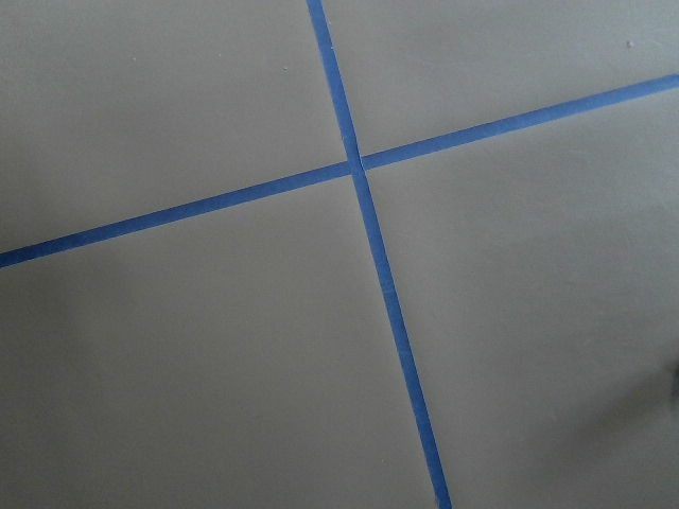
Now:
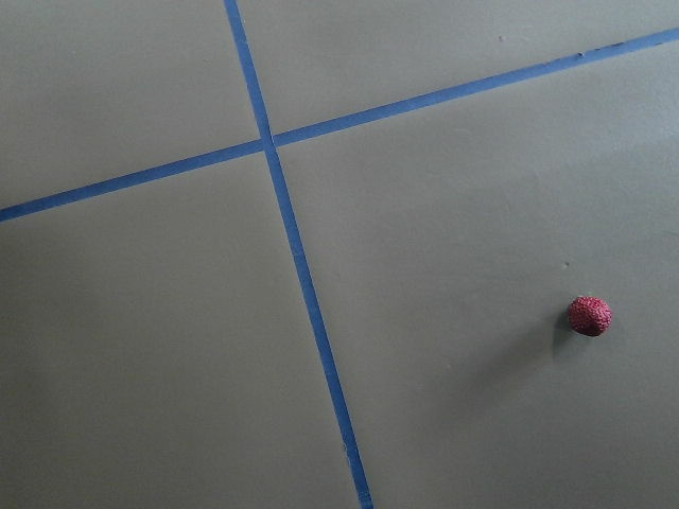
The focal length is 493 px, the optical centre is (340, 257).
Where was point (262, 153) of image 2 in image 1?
[349, 177]
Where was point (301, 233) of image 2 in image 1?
[393, 269]
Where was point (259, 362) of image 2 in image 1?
[344, 409]
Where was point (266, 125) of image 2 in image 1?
[354, 145]
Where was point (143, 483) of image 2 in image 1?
out of view
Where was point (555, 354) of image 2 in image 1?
[673, 406]
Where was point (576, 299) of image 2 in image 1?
out of view
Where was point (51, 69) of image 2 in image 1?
[110, 79]
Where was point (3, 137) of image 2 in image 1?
[59, 157]
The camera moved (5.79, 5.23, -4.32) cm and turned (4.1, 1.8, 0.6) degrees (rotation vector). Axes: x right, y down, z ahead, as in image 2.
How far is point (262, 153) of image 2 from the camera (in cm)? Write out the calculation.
In image 1: (349, 177)
Lens distortion: small
Without the rotation = (349, 177) rotated by (-4.1, -1.8, -0.6) degrees = (333, 213)
Parallax in x = 333 - 262 = 71 px
Pixels from centre = 333 - 340 = -7 px
Depth = (focal length * move right - pixels from centre * move ahead) / parallax = (493 * 5.79 - (-7) * (-4.32)) / 71 = (2854.47 - 30.24) / 71 = 2824.23 / 71 = 39.8 cm
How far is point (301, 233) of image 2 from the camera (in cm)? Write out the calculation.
In image 1: (393, 269)
Lens distortion: small
Without the rotation = (393, 269) rotated by (-4.1, -1.8, -0.6) degrees = (378, 304)
Parallax in x = 378 - 301 = 77 px
Pixels from centre = 378 - 340 = 38 px
Depth = (focal length * move right - pixels from centre * move ahead) / parallax = (493 * 5.79 - 38 * (-4.32)) / 77 = (2854.47 - (-164.16)) / 77 = 3018.63 / 77 = 39.2 cm
